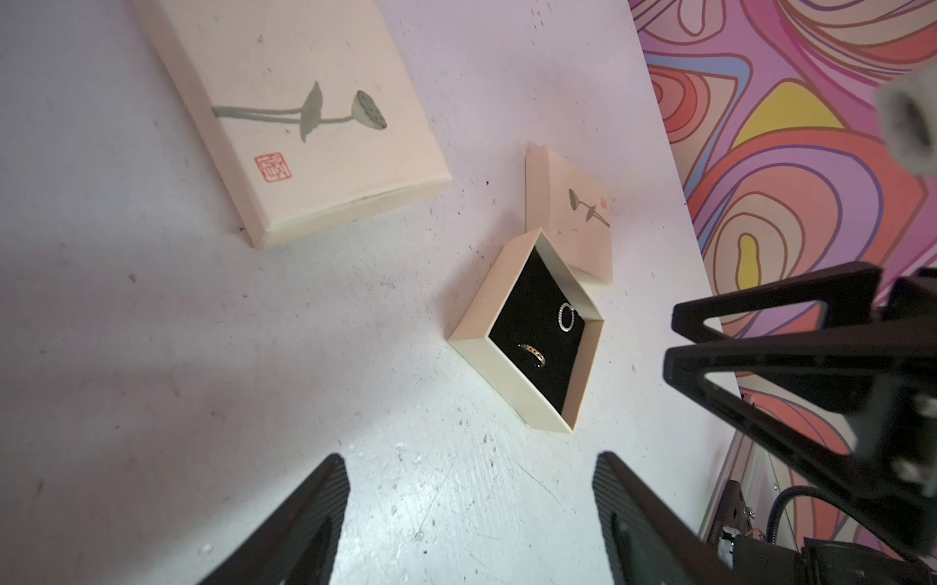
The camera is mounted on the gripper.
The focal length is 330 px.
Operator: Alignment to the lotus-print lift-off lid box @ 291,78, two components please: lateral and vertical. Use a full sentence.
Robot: Lining the jaws up with the lotus-print lift-off lid box @ 291,78 requires a translation of 6.5 centimetres left and 9.8 centimetres up.
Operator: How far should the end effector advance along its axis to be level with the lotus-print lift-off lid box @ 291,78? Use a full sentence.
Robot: Measured along the approach axis, the fingertips are short of the lotus-print lift-off lid box @ 291,78 by 7.7 centimetres.
